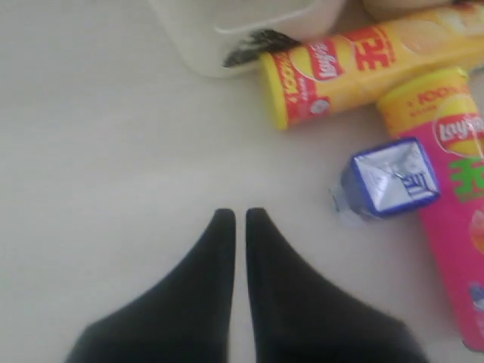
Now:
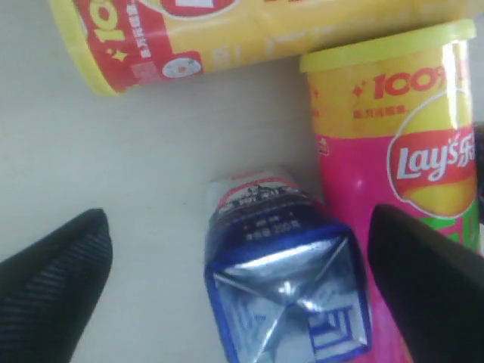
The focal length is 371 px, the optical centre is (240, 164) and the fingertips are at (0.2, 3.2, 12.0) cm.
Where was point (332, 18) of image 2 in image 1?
[391, 76]
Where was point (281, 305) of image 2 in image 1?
[388, 174]
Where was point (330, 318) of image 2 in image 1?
[415, 179]
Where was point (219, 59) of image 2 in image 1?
[337, 101]
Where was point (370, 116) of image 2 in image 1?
[419, 114]
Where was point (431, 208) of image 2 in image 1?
[464, 152]
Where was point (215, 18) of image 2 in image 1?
[337, 80]
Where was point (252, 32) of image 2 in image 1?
[354, 85]
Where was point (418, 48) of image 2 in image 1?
[435, 78]
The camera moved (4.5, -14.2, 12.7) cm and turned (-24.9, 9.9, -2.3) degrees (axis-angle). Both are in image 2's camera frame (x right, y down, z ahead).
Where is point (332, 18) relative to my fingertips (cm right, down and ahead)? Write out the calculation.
In image 1: (391, 76)
Lens distortion: small
Corrected for the turn = (391, 76) rotated by (24.9, -9.9, 2.3) degrees = (352, -109)
Disparity in y = -109 - 18 = -127 px
Pixels from centre = -109 - 164 = -273 px
Depth = (focal length * move down - pixels from centre * move ahead) / disparity = (371 * (-14.2) - (-273) * 12.7) / (-127) = (-5268.2 - (-3467.1)) / (-127) = -1801.1 / (-127) = 14.2 cm
Right of the camera = (x - centre x) * depth / focal length = (332 - 240) * 14.2 / 371 = 3.5 cm
Down from the camera = (y - centre y) * depth / focal length = (18 - 164) * 14.2 / 371 = -5.6 cm
From the fingertips = (right, down, depth) - fingertips = (3.5, -5.6, 14.2) - (0.2, 3.2, 12.0) = (3.3, -8.8, 2.2) cm
Between the fingers? no
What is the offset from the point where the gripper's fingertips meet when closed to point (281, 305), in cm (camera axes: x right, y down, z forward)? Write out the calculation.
In image 1: (388, 174)
Lens distortion: small
Corrected for the turn = (388, 174) rotated by (24.9, -9.9, 2.3) degrees = (329, 13)
Disparity in y = 13 - 305 = -292 px
Pixels from centre = 13 - 164 = -151 px
Depth = (focal length * move down - pixels from centre * move ahead) / disparity = (371 * (-14.2) - (-151) * 12.7) / (-292) = (-5268.2 - (-1917.7)) / (-292) = -3350.5 / (-292) = 11.5 cm
Right of the camera = (x - centre x) * depth / focal length = (281 - 240) * 11.5 / 371 = 1.3 cm
Down from the camera = (y - centre y) * depth / focal length = (305 - 164) * 11.5 / 371 = 4.4 cm
From the fingertips = (right, down, depth) - fingertips = (1.3, 4.4, 11.5) - (0.2, 3.2, 12.0) = (1.1, 1.2, -0.5) cm
Between the fingers? yes
